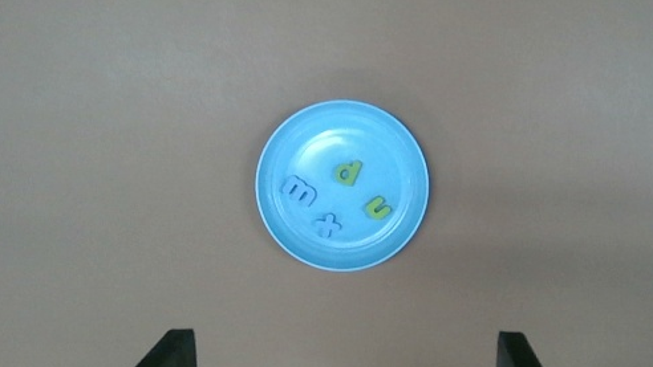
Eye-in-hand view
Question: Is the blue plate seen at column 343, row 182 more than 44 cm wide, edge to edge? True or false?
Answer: False.

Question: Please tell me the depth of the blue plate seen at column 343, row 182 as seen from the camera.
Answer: About 61.4 cm.

